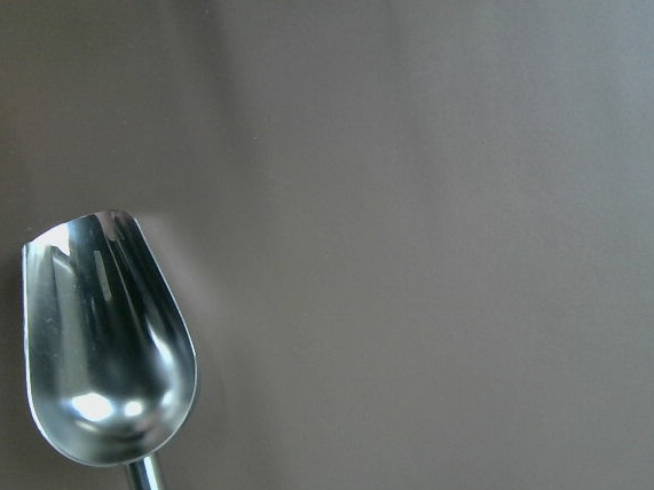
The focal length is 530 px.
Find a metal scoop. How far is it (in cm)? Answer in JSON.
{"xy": [110, 360], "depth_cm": 31.3}
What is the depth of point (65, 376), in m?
0.306
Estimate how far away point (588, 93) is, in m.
0.334
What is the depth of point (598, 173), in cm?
33.9
